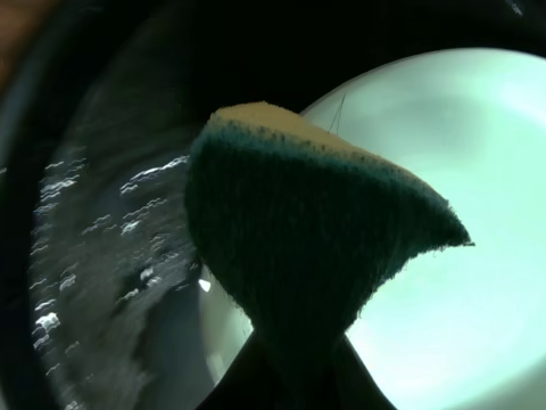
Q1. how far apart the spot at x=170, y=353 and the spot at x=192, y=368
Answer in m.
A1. 0.012 m

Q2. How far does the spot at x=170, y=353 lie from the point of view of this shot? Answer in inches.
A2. 6.3 in

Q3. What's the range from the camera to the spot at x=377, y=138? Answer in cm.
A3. 13.7 cm

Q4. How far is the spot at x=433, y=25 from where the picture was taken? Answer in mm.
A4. 125 mm

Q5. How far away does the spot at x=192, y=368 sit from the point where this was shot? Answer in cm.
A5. 16.2 cm

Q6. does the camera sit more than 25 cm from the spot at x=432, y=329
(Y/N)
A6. N

